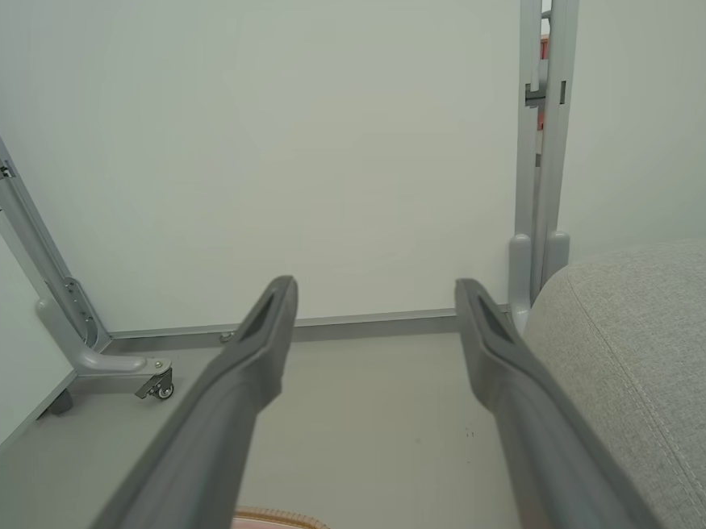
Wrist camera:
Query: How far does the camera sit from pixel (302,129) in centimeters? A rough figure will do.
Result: 65 cm
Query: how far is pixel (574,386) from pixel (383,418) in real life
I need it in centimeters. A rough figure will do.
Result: 40 cm
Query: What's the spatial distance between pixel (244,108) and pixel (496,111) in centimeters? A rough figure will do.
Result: 41 cm
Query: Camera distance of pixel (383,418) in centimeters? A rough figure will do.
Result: 68 cm
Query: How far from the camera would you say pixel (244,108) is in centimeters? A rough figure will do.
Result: 65 cm
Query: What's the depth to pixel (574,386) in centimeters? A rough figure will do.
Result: 34 cm
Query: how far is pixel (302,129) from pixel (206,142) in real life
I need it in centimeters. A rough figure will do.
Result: 17 cm
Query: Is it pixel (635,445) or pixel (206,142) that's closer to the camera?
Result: Pixel (635,445)
